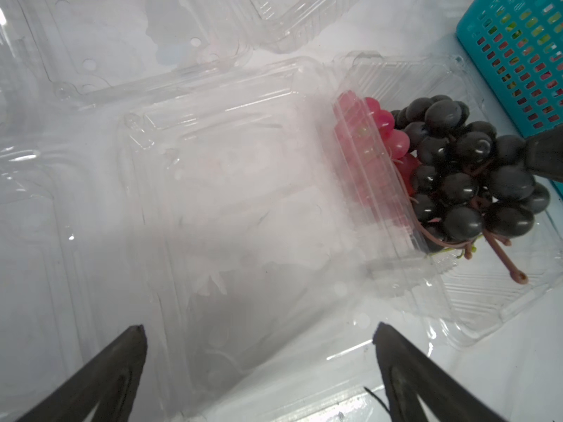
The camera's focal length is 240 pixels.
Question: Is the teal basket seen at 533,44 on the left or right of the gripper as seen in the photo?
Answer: Right

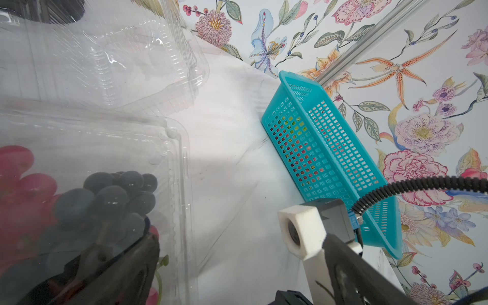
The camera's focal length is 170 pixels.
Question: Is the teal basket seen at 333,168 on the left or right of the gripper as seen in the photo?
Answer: Right

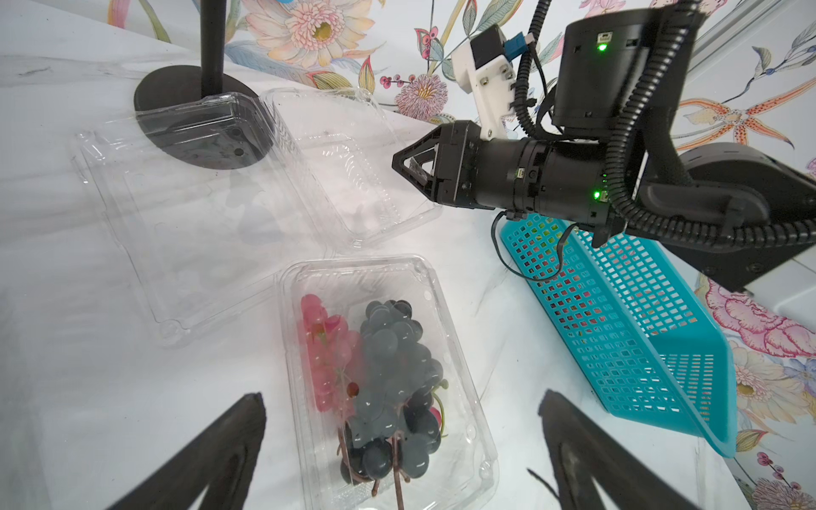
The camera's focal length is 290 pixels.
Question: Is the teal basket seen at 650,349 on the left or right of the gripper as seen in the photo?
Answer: Right

